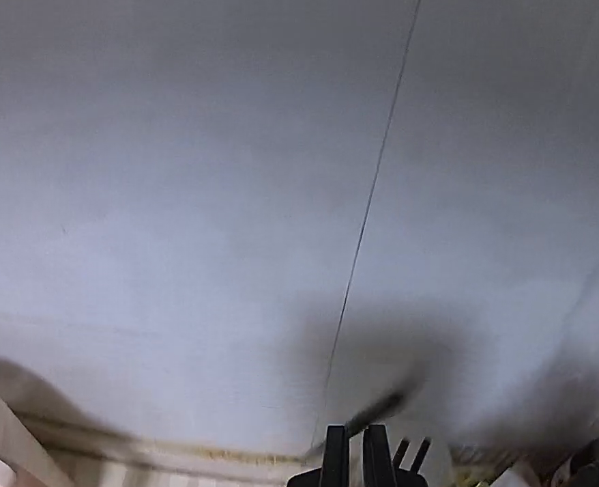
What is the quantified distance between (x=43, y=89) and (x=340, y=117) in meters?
0.161

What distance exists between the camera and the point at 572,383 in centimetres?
30.7

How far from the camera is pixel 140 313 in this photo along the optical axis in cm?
28.5

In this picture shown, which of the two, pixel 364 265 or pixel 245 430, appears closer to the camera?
pixel 364 265

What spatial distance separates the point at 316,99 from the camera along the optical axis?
0.189 meters

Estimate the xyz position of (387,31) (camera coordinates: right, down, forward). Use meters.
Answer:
(0.035, -0.096, 0.167)

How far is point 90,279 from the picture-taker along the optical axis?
10.53 inches

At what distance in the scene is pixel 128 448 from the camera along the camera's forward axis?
413 mm

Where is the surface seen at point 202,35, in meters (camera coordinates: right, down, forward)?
(-0.046, -0.097, 0.173)

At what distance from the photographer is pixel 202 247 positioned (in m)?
0.247

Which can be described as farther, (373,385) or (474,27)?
(373,385)

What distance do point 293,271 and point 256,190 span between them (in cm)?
5.9

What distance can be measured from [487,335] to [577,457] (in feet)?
0.753

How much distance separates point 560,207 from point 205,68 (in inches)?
7.99

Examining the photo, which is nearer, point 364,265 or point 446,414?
point 364,265

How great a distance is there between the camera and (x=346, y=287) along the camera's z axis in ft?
0.851

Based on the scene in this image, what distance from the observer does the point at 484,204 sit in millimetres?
214

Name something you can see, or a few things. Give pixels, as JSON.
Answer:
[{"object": "black chopstick", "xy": [401, 452]}]
